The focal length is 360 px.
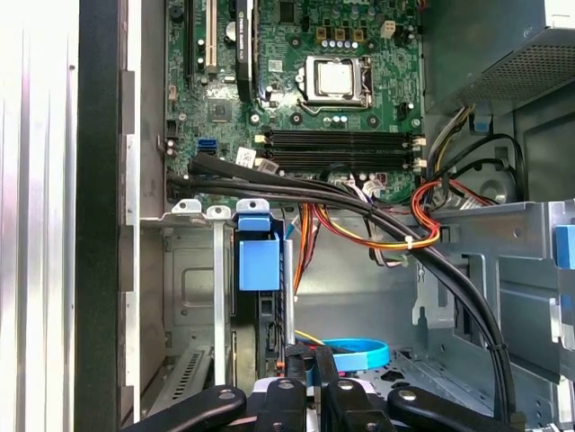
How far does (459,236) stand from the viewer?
11.45 inches

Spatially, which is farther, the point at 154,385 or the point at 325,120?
the point at 325,120

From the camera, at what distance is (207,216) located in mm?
185

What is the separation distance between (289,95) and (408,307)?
239 mm

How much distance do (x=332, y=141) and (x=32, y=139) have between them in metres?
0.279

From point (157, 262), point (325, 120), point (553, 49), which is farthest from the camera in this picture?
point (325, 120)

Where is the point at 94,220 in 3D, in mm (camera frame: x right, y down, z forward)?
(-89, 0, 163)

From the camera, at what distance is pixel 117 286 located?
163mm

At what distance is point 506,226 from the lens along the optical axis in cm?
23.6

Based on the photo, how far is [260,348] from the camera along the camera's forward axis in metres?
0.188

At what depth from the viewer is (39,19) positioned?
0.332m

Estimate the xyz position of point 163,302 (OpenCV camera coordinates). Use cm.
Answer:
(-11.3, 7.5, 32.2)

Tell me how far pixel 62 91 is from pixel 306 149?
0.237 m

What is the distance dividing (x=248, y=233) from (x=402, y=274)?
0.222 metres

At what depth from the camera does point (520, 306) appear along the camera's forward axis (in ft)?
0.746

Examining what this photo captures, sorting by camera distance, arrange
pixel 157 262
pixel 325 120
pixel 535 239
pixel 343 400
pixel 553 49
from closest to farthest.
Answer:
pixel 343 400, pixel 535 239, pixel 553 49, pixel 157 262, pixel 325 120

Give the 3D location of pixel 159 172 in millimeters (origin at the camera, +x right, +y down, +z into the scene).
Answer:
(-109, -41, 301)

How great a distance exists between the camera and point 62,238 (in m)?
0.325

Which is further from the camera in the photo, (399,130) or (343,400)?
(399,130)

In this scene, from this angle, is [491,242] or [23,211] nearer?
[491,242]

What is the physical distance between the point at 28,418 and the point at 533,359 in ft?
1.342

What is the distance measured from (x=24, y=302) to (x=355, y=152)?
335 millimetres

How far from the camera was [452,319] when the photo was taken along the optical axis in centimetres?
29.9
